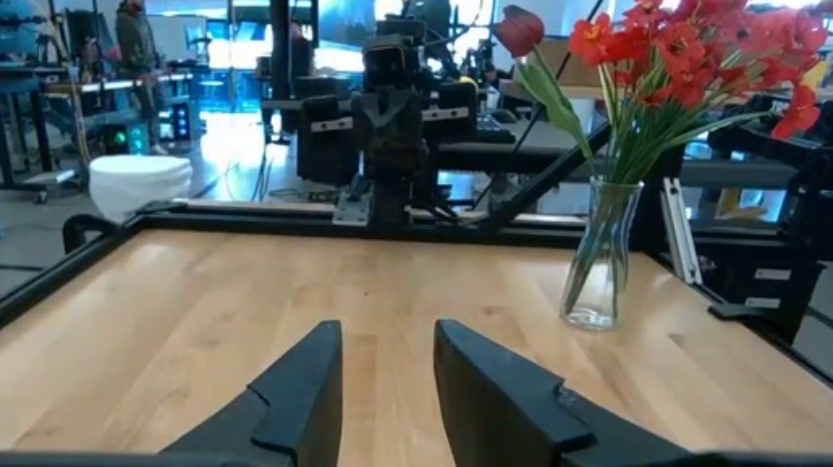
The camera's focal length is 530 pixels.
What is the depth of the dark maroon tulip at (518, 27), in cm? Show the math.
Physical span: about 4.0 cm
Opposite edges: (502, 44), (533, 13)
Span in pixels = sqrt((533 - 502)^2 + (44 - 13)^2) = 44 px
Depth = focal length * physical span / span in pixels = 530 * 4.0 / 44 = 48.2 cm
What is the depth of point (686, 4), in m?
0.374
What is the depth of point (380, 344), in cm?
48.1
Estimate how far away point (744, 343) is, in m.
0.496
